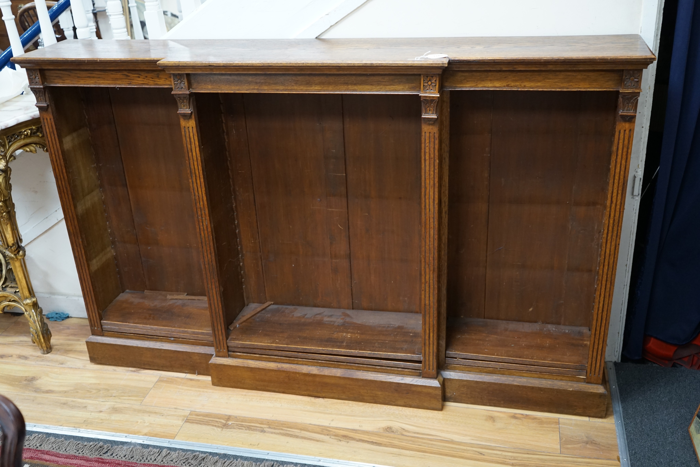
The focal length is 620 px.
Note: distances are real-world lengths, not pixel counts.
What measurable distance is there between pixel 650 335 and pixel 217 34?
213 cm

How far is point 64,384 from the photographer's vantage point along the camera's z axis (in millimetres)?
2654

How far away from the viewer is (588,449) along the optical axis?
7.21 ft

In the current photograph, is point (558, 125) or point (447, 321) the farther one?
point (447, 321)

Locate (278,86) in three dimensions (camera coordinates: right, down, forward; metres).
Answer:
(-0.24, -0.48, 2.05)

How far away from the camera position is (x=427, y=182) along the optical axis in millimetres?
2086

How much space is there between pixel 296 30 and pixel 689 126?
146 centimetres

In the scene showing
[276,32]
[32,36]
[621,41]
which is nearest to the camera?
[621,41]

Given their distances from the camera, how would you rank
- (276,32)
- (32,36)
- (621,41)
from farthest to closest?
(32,36) > (276,32) > (621,41)

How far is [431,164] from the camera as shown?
2.06 metres

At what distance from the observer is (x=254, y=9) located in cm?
234

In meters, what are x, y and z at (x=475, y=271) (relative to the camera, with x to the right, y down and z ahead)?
(0.51, 0.15, 2.51)

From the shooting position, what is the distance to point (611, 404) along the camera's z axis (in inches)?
94.1

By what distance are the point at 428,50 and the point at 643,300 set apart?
1.33 meters

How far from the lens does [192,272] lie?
283 centimetres

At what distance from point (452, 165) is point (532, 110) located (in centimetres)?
35

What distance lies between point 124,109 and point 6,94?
582mm

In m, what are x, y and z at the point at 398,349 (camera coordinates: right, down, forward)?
(0.19, 0.45, 2.42)

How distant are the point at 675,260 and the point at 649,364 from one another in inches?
18.8

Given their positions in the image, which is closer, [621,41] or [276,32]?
[621,41]

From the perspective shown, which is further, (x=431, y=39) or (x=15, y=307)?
(x=15, y=307)

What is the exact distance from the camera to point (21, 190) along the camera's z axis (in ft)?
9.68

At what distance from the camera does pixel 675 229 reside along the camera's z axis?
237 cm
